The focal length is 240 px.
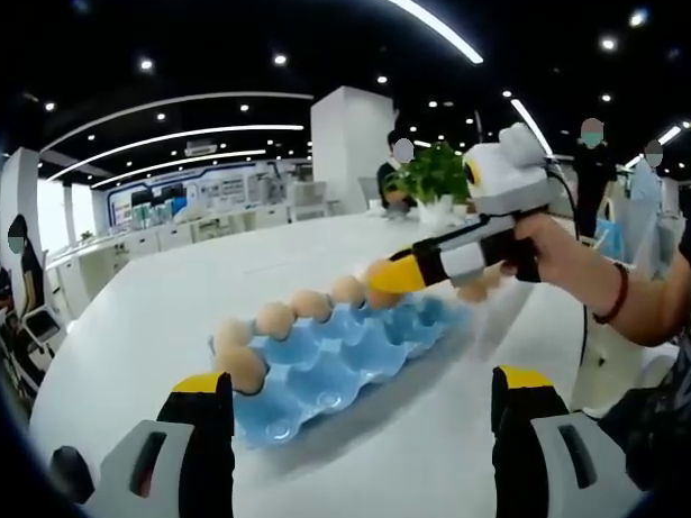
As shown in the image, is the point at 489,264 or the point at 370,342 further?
the point at 370,342

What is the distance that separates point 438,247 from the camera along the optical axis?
0.599 feet

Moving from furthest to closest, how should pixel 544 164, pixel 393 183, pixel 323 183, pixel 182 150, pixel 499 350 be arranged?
pixel 182 150
pixel 323 183
pixel 393 183
pixel 499 350
pixel 544 164

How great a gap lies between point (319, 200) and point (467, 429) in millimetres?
3376

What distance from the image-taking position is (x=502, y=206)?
15.7 cm

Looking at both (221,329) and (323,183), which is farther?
(323,183)

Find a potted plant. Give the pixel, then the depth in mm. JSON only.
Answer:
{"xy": [438, 176], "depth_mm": 783}

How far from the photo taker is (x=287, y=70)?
2690mm

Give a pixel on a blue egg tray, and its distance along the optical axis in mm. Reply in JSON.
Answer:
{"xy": [346, 366], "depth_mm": 169}

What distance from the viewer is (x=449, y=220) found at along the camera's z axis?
2.936ft

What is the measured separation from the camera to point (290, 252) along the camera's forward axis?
65.5 centimetres

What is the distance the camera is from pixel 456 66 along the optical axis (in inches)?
95.86

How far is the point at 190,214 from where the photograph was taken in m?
2.364

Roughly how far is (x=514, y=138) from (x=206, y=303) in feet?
1.546

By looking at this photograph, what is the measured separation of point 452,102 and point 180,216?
4.934 metres

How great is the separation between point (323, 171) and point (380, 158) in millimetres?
998

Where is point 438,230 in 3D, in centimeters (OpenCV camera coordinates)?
(34.3, -10.5, 83.1)

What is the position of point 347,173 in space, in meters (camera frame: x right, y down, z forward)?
(0.025, -1.277, 3.421)

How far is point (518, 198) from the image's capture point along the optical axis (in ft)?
0.489
